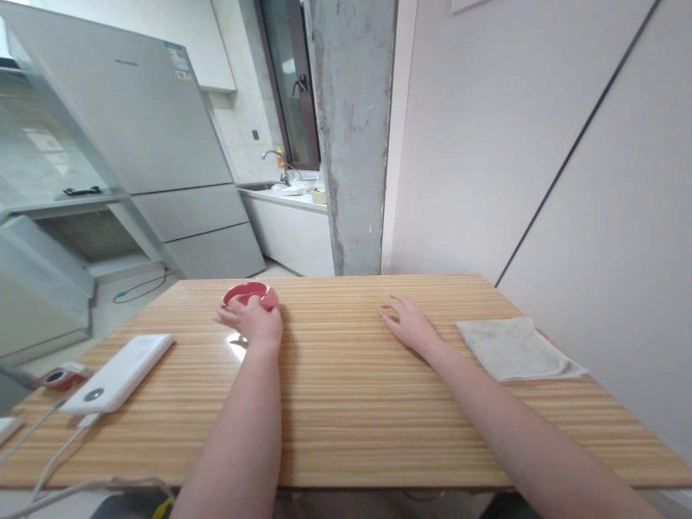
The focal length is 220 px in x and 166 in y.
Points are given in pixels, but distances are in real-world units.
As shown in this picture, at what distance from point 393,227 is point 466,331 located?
47.1cm

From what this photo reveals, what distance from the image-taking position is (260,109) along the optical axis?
1.716 m

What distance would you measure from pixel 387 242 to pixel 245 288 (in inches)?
20.53

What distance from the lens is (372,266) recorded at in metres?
0.879

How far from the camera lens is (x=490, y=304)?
0.517m

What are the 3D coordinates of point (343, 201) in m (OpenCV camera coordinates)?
(-0.007, -0.268, 0.782)

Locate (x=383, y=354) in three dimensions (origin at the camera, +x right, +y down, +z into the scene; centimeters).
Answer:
(6.8, 22.7, 40.5)

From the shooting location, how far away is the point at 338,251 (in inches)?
38.34

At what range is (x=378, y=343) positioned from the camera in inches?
16.94

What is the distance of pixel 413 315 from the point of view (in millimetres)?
406

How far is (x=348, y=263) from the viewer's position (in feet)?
3.233

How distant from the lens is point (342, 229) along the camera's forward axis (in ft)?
2.837

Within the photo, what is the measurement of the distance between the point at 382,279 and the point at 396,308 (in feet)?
0.578

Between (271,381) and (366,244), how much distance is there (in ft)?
2.053

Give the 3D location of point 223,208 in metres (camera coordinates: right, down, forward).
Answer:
(-0.751, -0.411, 1.356)

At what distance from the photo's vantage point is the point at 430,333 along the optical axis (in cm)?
36.9

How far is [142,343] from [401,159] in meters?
0.799

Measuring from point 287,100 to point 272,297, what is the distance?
2008mm
